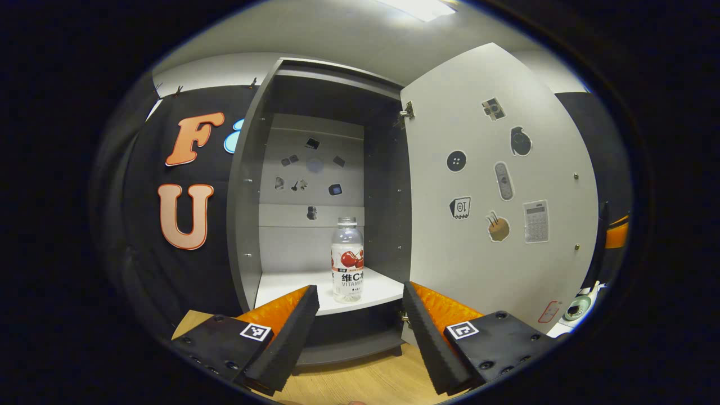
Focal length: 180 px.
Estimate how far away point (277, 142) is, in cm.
55.5
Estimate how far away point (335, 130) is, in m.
0.624
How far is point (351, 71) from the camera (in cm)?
37.8
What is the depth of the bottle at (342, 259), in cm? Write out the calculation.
Actual span ≈ 6.6 cm
Edge pixels: (331, 259), (363, 259)
Span in the image = 363 - 331 = 32 px
Distance = focal length · actual span / span in the image = 180 · 6.6 / 32 = 37.1 cm
